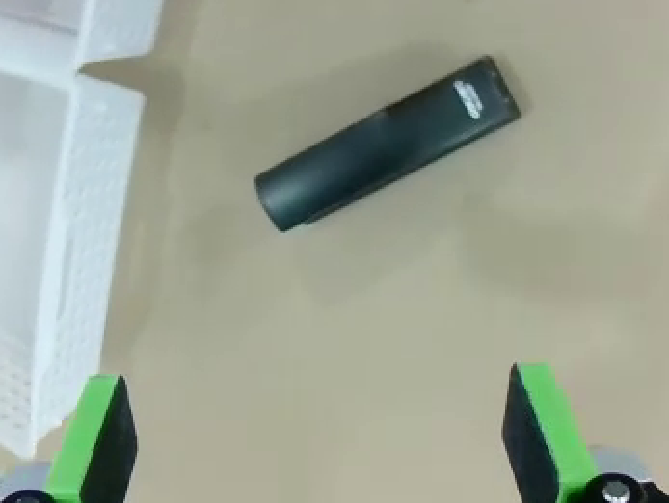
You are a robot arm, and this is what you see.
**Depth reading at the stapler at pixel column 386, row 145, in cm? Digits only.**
28.5

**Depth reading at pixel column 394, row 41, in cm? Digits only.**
32.0

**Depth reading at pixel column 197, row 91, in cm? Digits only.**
35.8

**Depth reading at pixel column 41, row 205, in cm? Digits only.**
40.5

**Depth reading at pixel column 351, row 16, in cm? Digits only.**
32.4

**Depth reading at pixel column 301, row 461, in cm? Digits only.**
38.8

